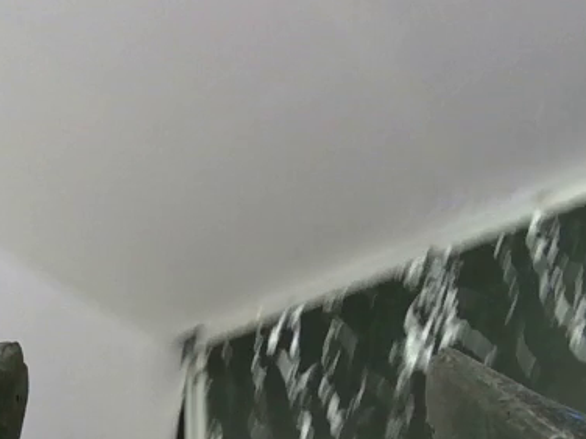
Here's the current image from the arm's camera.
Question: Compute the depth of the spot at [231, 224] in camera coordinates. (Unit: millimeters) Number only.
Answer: 648

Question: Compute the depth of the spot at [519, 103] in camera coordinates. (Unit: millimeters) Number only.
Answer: 567

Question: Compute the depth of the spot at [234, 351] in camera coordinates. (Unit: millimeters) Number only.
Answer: 736

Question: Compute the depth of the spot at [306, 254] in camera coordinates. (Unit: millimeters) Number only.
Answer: 696

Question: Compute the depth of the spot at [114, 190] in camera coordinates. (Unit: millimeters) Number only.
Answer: 591

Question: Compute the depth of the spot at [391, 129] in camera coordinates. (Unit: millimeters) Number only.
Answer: 575

